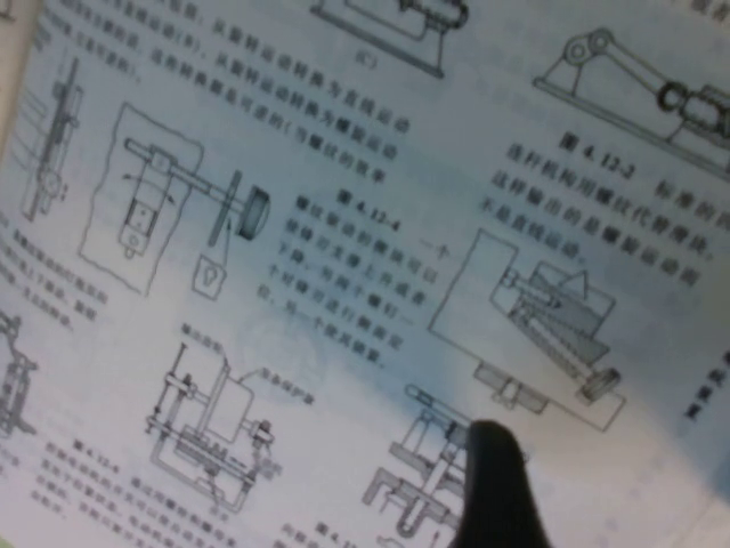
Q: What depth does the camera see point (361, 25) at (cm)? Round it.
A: 13 cm
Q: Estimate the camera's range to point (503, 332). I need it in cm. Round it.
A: 13 cm
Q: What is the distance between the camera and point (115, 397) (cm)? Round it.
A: 16 cm
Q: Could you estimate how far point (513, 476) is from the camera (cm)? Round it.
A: 10 cm
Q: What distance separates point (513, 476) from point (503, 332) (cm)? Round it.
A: 4 cm
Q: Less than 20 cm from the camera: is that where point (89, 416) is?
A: Yes
